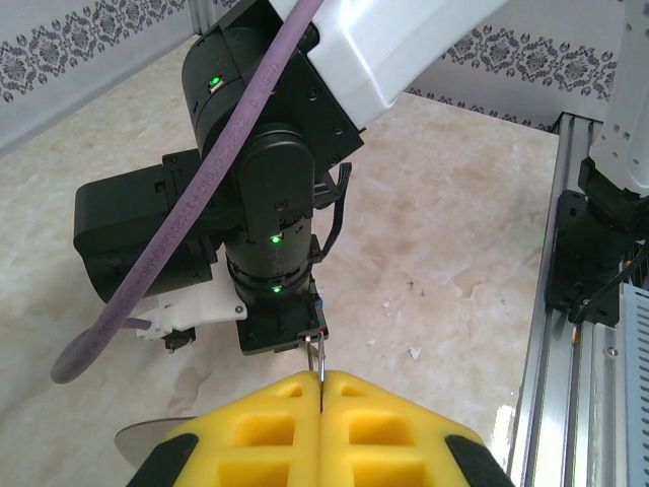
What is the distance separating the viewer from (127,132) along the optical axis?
59.5 cm

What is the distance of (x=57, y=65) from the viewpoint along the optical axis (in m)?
0.619

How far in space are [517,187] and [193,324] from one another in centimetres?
47.1

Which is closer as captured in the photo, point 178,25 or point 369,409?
point 369,409

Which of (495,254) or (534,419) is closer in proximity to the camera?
(534,419)

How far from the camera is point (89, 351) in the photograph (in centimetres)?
15.6

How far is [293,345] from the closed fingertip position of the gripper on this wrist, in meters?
0.211

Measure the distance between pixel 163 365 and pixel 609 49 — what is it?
2.409 ft

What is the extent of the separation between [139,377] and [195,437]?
0.345m

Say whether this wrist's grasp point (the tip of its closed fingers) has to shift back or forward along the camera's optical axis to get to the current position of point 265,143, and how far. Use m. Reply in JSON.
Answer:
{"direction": "forward", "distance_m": 0.063}

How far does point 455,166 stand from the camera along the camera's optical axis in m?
0.570

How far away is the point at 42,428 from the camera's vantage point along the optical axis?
0.334m

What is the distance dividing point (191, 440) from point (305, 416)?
20 millimetres

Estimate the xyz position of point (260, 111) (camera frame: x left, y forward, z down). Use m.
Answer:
(0.021, 0.148, -0.051)

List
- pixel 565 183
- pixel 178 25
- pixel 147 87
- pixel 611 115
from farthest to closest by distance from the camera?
pixel 178 25 > pixel 147 87 > pixel 565 183 > pixel 611 115

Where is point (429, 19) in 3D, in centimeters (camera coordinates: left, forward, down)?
(-4.4, 15.7, -9.0)

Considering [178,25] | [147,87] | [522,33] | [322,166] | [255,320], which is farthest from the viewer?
[178,25]

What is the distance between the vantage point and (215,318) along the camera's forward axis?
0.287 m

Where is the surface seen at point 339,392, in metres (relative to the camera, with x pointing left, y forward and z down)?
(-0.004, 0.081, 0.029)

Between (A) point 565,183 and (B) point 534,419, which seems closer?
(B) point 534,419

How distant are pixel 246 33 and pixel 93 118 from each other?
0.549 m

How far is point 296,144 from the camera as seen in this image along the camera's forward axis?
0.525ft

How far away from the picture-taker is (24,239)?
45.9 cm

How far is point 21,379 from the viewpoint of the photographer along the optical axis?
359 mm

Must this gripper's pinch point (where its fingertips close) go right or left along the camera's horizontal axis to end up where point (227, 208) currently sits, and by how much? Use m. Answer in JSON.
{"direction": "left", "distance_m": 0.044}

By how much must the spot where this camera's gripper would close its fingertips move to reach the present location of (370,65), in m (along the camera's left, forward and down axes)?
(-0.020, 0.064, -0.106)

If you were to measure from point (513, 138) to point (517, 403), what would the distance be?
42.4 cm
